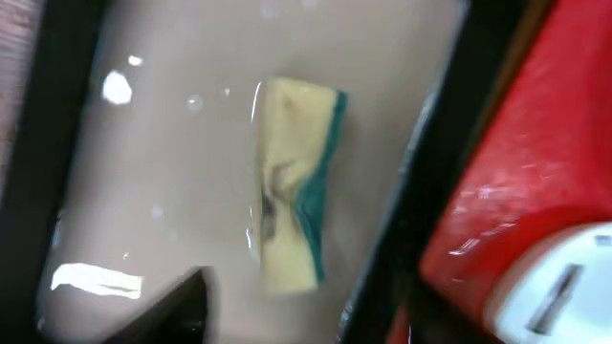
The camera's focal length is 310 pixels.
3D distance between the spot at pixel x=125, y=278 and the spot at pixel x=138, y=136 ... 8.1 centimetres
viewer distance to the spot at pixel x=530, y=229 ... 22.1 centimetres
the spot at pixel x=214, y=123 z-depth ... 16.7 centimetres
